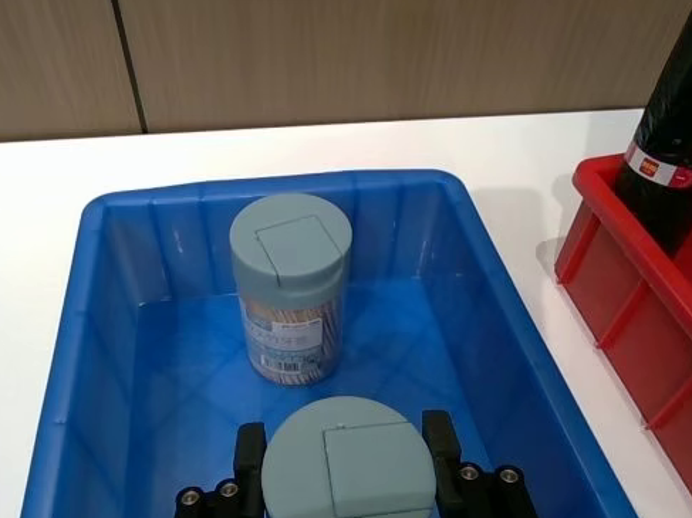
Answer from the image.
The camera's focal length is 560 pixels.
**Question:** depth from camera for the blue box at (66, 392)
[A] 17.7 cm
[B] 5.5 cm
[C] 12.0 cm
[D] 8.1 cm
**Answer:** A

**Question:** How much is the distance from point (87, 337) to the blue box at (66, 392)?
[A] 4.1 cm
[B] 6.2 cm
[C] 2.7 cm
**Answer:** C

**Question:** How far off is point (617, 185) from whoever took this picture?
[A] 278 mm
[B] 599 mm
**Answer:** A

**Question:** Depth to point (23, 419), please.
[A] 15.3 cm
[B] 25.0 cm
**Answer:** B

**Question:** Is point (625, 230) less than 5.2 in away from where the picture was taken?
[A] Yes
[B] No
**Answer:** B

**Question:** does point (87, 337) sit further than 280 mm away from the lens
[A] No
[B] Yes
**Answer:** A

